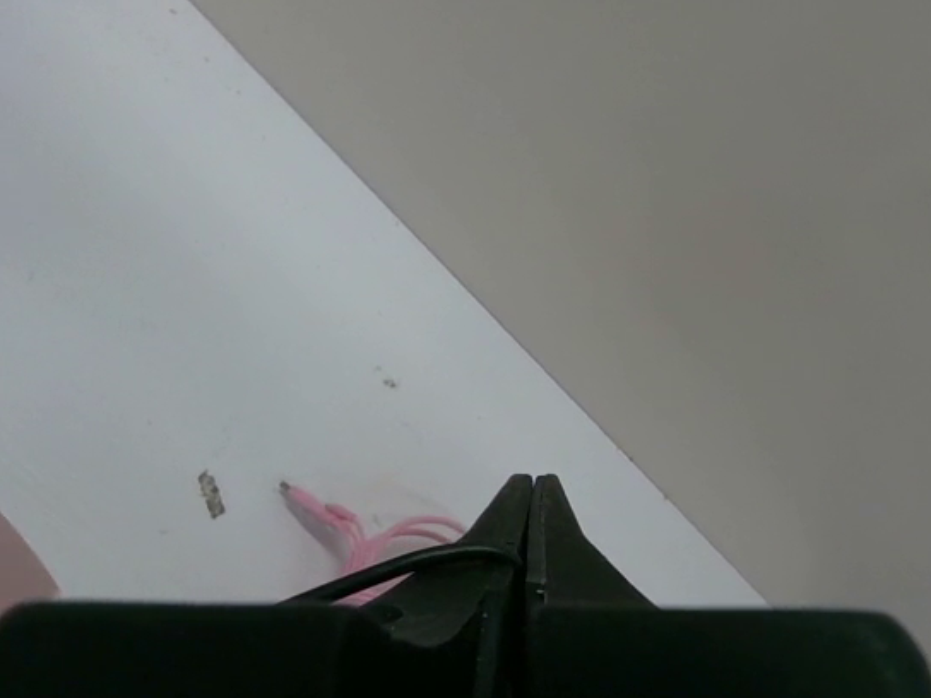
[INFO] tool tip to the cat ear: 35.6 centimeters
